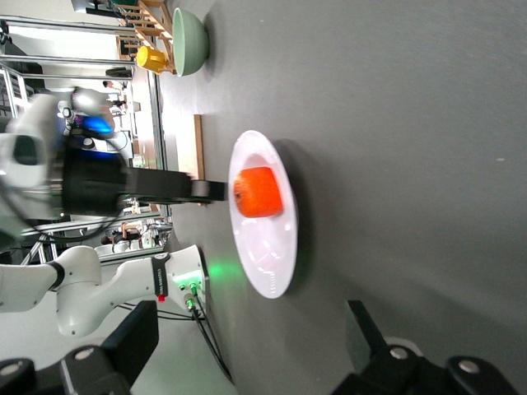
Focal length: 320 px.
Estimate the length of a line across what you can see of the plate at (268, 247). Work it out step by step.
Physical size ~ 20.7 cm
Opposite edges: (255, 131), (272, 298)
Size in the image = sqrt((272 - 255)**2 + (298 - 131)**2) = 168 px
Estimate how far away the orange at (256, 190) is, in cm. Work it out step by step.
Physical size ~ 6.0 cm
Opposite edges: (252, 168), (261, 216)
Size in the image = sqrt((261 - 252)**2 + (216 - 168)**2) = 49 px
Depth = focal length * physical size / size in the image = 320 * 6.0 / 49 = 39.2 cm
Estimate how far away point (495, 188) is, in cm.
17.5
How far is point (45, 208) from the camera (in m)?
0.359
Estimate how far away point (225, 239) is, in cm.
70.4
